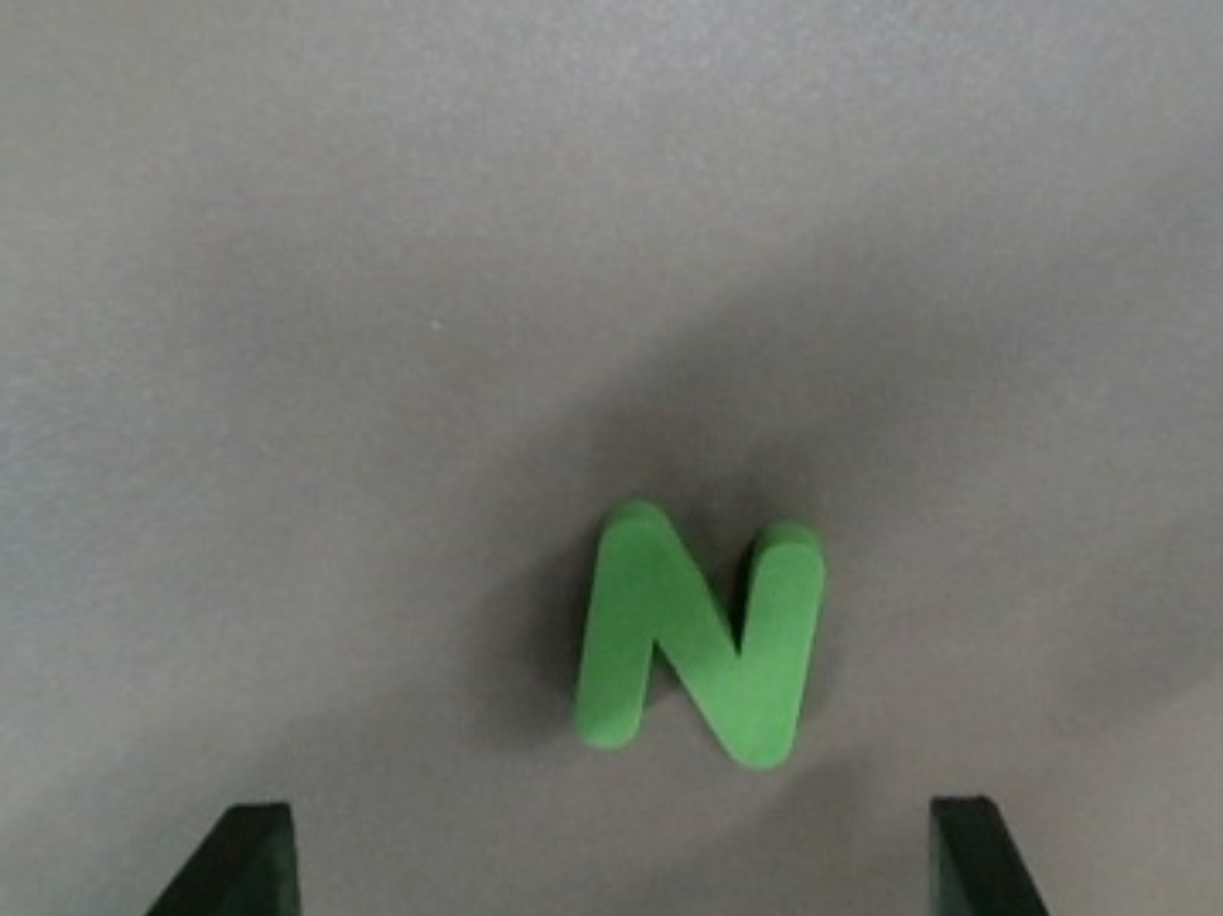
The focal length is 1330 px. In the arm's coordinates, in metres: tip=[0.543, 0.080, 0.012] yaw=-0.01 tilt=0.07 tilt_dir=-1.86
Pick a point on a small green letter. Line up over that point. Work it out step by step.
Small green letter: at (650, 606)
Where the gripper would land: (623, 763)
Error right in the picture ≈ 0.005 m
Error up in the picture ≈ 0.026 m
Picture right, in the arm's axes = (cos(yaw), sin(yaw)) = (cos(-0.01), sin(-0.01)) = (1.000, -0.010)
Picture up, in the arm's axes = (-sin(yaw), cos(yaw)) = (0.010, 1.000)
Move = error right × picture right + error up × picture up = 0.005 × (1.000, -0.010) + 0.026 × (0.010, 1.000) = (0.005, 0.026) m
Target = tip + move = (0.543, 0.080) + (0.005, 0.026) = (0.548, 0.106) m
Length of the move = √(0.005² + 0.026²) = 0.026 m
Lined up to begin with (within 0.02 m)? 0.026 ≥ 0.02, so no
